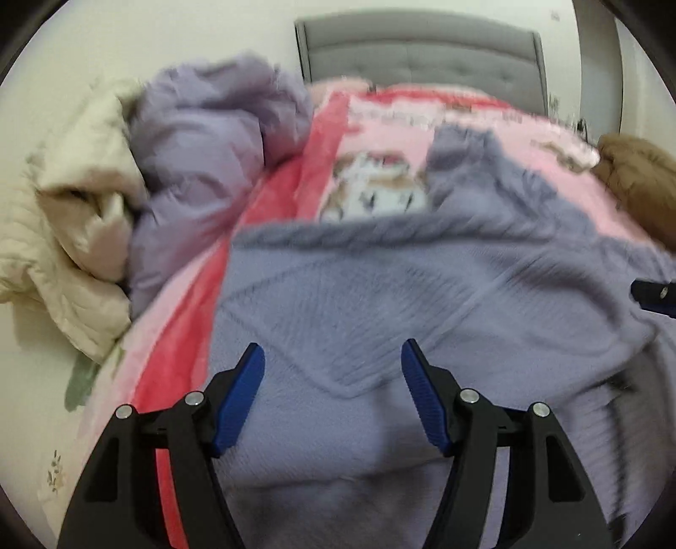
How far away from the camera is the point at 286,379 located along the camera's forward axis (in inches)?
5.18

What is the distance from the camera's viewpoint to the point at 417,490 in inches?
3.46

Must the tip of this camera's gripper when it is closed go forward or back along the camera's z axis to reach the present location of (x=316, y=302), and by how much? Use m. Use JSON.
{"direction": "forward", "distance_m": 0.036}

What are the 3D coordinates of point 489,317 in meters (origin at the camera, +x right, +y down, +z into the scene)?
(0.092, 0.020, 0.136)

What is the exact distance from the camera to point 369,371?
0.435 feet

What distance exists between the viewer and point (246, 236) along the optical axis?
204 mm

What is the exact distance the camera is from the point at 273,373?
0.437ft

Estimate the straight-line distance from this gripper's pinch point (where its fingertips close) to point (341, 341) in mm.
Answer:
17

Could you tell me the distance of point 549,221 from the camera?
0.20 metres

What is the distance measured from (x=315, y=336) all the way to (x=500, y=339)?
11.0 cm

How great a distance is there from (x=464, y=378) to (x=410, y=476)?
0.06 m

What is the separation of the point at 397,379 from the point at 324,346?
0.148ft

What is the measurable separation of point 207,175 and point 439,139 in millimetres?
333

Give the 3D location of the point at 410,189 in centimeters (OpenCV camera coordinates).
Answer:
(9.6, -12.1, 30.9)

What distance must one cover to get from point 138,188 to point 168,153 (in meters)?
0.05

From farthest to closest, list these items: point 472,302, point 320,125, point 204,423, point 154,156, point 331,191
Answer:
point 320,125 → point 331,191 → point 154,156 → point 472,302 → point 204,423

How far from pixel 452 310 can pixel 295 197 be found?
25.6 cm

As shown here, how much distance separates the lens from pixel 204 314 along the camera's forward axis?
206 millimetres

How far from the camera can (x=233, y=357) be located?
0.458 ft

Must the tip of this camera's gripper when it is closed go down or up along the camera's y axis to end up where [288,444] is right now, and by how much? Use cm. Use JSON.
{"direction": "down", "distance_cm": 4.1}

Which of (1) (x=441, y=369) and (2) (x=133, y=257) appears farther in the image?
(2) (x=133, y=257)

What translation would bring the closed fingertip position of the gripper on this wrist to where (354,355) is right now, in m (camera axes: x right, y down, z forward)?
(0.011, 0.005, 0.010)

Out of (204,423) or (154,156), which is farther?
(154,156)

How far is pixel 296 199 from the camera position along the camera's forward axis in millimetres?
322

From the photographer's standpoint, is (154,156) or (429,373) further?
(154,156)

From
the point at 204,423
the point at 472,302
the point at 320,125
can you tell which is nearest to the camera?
the point at 204,423

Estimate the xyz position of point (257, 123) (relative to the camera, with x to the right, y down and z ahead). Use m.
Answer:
(-0.111, -0.229, 0.308)
